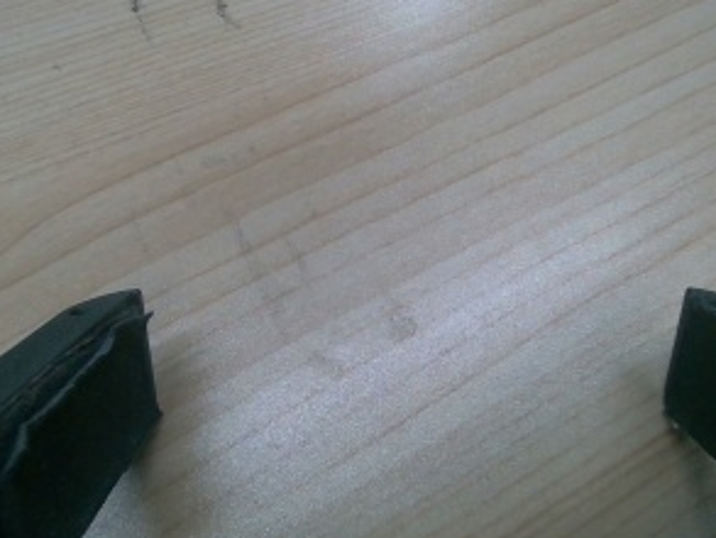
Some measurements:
camera range to point (433, 179): 11.9 cm.
est. distance point (529, 319) to point (336, 13): 9.6 cm.
range to point (336, 13): 14.3 cm.
